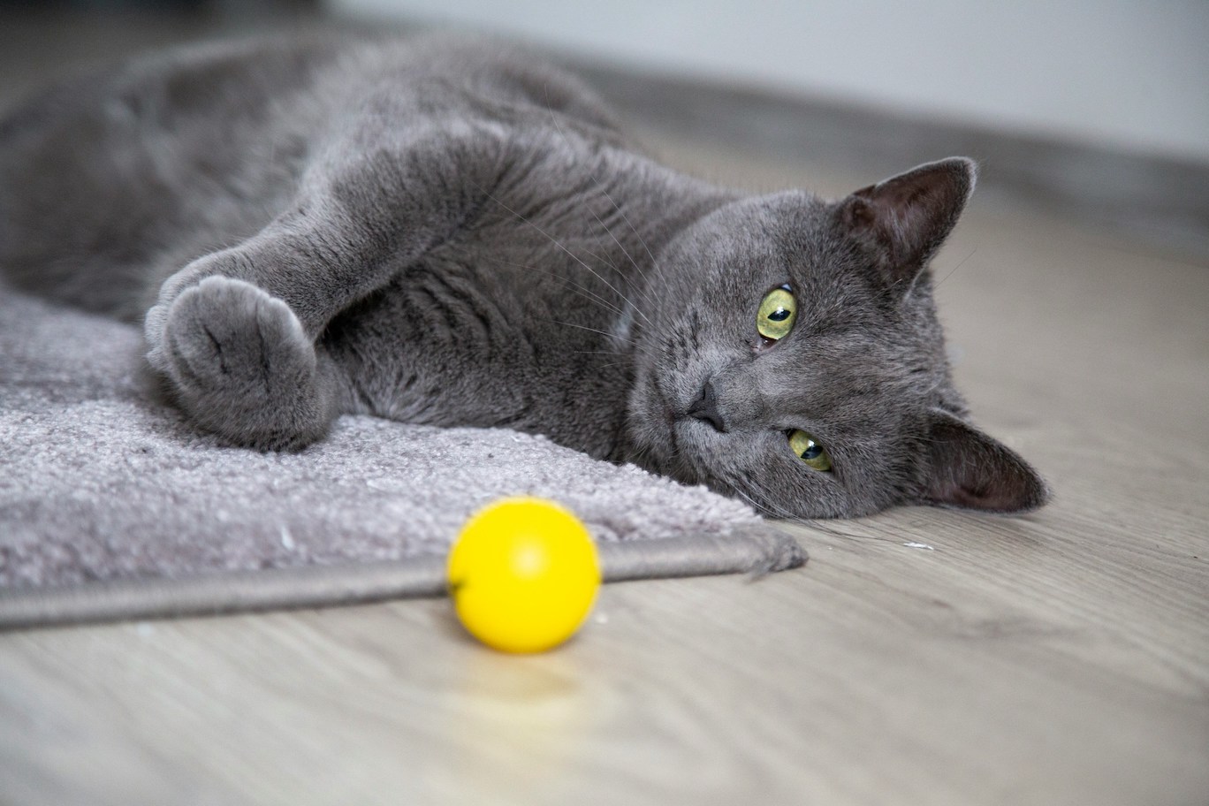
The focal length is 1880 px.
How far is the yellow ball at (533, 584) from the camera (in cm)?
54.8
